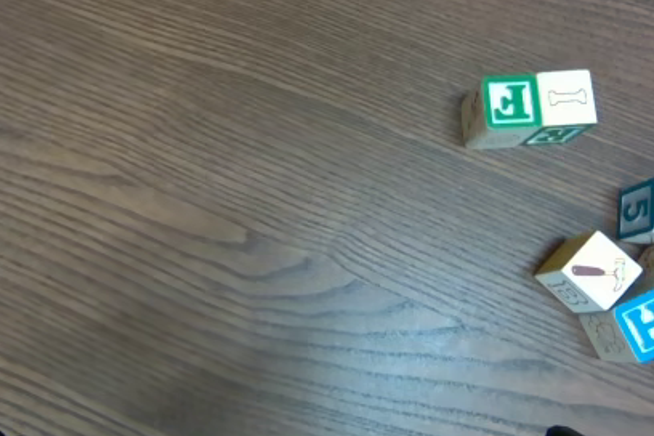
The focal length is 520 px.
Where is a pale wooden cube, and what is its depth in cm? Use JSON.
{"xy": [589, 271], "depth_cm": 26.5}
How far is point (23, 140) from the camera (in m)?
0.309
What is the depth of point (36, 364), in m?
0.291
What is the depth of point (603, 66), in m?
0.311
